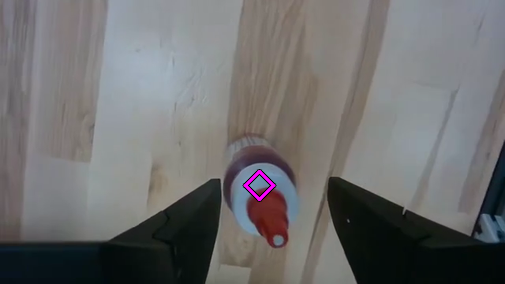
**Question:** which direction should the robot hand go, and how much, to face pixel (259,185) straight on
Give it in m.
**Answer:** 0.008 m left; 0.005 m up.

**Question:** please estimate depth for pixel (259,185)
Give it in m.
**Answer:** Approximately 0.102 m.

